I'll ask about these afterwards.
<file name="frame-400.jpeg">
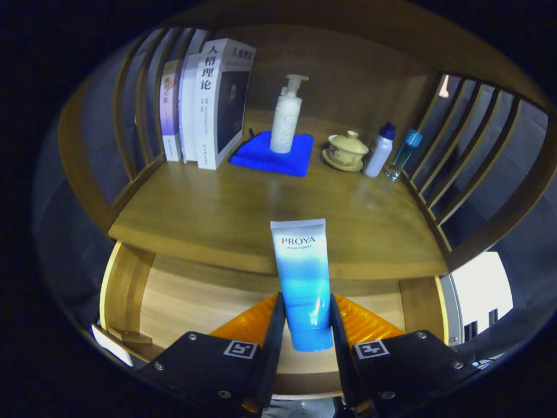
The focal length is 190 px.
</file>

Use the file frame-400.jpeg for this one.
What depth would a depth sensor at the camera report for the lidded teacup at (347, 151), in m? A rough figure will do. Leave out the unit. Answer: 0.31
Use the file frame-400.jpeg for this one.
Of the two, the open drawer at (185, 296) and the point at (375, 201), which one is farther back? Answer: point at (375, 201)
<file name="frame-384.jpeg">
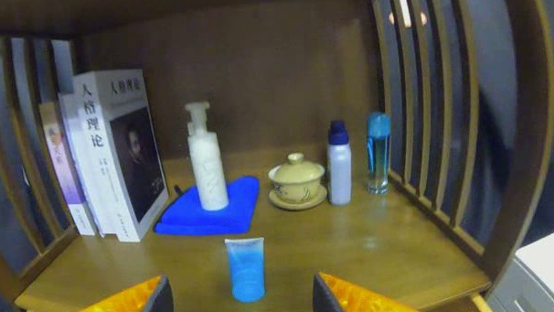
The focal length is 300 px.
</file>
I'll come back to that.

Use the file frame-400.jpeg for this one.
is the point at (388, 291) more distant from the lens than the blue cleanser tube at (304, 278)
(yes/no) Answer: Yes.
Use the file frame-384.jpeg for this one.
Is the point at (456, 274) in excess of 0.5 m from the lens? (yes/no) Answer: No.
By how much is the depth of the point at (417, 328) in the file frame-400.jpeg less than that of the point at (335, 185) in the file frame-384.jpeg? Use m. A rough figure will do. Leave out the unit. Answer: 0.24
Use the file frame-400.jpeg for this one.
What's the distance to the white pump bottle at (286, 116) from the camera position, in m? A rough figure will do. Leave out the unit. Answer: 0.29
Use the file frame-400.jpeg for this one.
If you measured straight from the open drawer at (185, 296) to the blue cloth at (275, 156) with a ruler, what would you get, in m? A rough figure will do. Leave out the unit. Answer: 0.31
